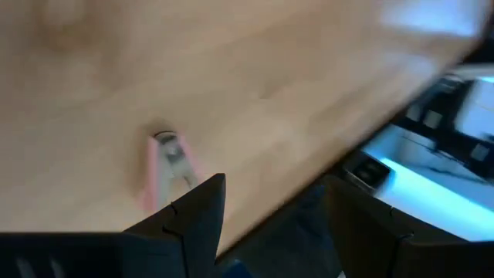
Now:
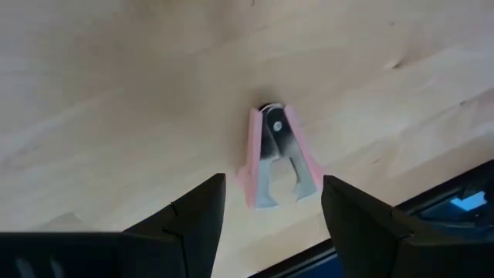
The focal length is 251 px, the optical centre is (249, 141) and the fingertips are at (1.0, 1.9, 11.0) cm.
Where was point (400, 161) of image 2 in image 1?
[279, 164]
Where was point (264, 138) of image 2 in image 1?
[160, 160]
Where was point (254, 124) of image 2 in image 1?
[151, 149]
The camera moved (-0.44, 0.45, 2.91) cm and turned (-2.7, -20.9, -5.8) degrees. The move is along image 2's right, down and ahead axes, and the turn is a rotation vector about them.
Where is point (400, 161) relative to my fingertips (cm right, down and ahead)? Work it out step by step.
Match in image 1: (279, 164)
Lens distortion: small, but the shift is too small to rely on once the turn is undone
Depth ≈ 19.1 cm
Right of the camera = (x - centre x) · depth / focal length = (400 - 249) · 19.1 / 251 = 11.5 cm
Down from the camera = (y - centre y) · depth / focal length = (161 - 141) · 19.1 / 251 = 1.5 cm
From the fingertips = (right, down, depth) - fingertips = (11.5, 1.5, 19.1) - (1.0, 1.9, 11.0) = (10.5, -0.4, 8.1) cm
Between the fingers? no
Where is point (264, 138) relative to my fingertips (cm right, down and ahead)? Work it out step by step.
Match in image 1: (160, 160)
Lens distortion: small
Corrected for the turn = (160, 160) rotated by (2.7, 20.9, 5.8) degrees = (254, 143)
Shift in x = 254 - 264 = -10 px
Pixels from centre = 254 - 249 = 5 px
Depth = (focal length · move right - pixels from centre · move ahead) / shift = (251 · (-0.44) - 5 · 2.91) / (-10) = (-110.44 - 14.55) / (-10) = -124.99 / (-10) = 12.5 cm
Right of the camera = (x - centre x) · depth / focal length = (264 - 249) · 12.5 / 251 = 0.7 cm
Down from the camera = (y - centre y) · depth / focal length = (138 - 141) · 12.5 / 251 = -0.1 cm
From the fingertips = (right, down, depth) - fingertips = (0.7, -0.1, 12.5) - (1.0, 1.9, 11.0) = (-0.3, -2.0, 1.5) cm
Between the fingers? no
